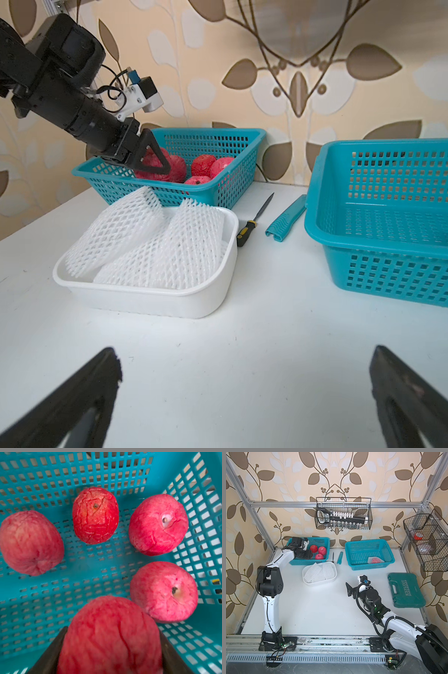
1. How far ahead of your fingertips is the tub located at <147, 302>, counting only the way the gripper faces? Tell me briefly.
Estimated 7 inches.
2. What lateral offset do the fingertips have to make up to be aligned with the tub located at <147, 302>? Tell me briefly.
For the tub located at <147, 302>: 5 inches to the left.
